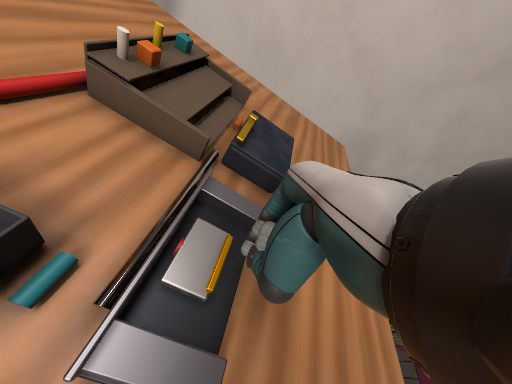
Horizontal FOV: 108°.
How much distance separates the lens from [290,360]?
0.22 metres

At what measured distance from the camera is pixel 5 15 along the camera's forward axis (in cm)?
29.4

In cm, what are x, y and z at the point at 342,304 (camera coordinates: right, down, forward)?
(14.4, 18.7, 30.9)

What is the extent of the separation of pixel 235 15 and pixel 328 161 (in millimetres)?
943

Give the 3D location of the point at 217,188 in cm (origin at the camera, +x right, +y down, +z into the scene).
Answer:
(-5.5, -0.5, 26.4)

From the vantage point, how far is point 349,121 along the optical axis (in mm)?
1176

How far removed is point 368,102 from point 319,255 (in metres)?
1.30

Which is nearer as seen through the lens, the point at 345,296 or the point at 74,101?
the point at 74,101

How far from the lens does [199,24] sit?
3.349 feet

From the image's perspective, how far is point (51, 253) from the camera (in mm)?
170

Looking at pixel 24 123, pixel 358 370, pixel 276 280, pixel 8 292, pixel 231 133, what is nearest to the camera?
pixel 276 280

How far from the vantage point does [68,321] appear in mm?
152

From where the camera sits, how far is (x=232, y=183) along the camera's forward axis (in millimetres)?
339

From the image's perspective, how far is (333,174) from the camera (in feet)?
0.30

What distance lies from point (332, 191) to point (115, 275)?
0.20m

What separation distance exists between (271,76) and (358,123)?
61.3cm

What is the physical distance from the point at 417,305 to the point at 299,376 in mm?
261

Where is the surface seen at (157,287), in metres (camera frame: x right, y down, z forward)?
(-0.098, 0.095, 0.185)

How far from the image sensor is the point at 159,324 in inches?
6.71

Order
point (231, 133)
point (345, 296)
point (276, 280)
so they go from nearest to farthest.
point (276, 280) < point (345, 296) < point (231, 133)

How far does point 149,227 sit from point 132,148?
13.0 centimetres

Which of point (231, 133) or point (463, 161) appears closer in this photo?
point (231, 133)

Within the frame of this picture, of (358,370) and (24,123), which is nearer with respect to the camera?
(24,123)
